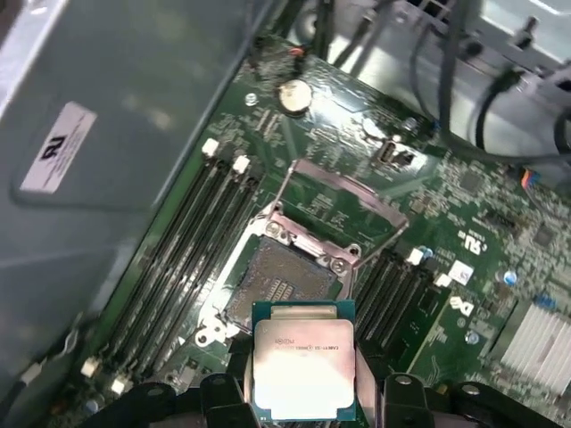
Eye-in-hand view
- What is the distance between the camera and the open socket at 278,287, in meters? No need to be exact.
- Somewhere near 0.22 m.
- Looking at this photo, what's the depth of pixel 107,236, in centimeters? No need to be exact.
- It's about 18 cm away.
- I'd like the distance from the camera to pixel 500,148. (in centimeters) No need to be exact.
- Roughly 24 cm from the viewpoint.
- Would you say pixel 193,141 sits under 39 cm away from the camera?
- yes
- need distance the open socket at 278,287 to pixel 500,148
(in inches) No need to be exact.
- About 7 in, straight-line.
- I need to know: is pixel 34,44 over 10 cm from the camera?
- no
